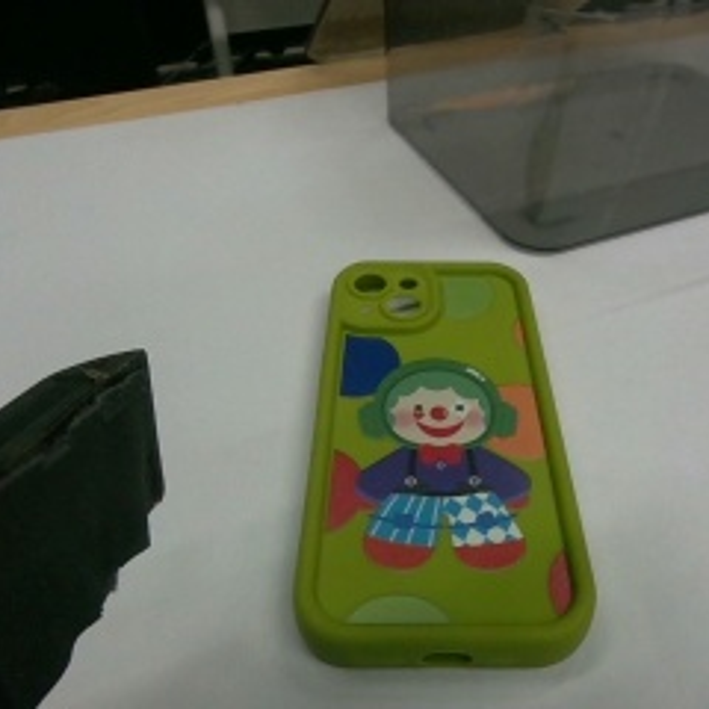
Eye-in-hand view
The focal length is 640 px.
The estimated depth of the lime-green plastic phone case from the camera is 165 mm.
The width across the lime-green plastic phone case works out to 74 mm.
